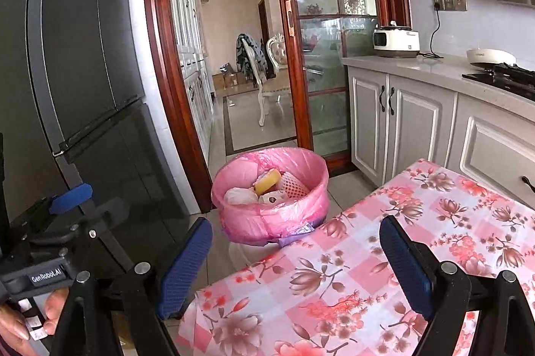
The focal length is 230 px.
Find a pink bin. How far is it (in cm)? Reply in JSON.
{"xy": [283, 223], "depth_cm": 37.5}
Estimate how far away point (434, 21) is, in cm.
105.0
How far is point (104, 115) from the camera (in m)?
0.574
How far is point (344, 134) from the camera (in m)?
1.652
